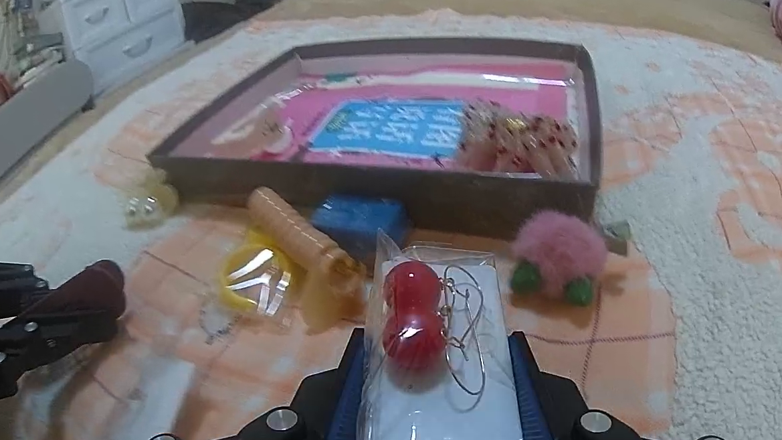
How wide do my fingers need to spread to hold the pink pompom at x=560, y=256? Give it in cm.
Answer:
3.9 cm
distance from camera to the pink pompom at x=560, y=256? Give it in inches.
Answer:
6.2 in
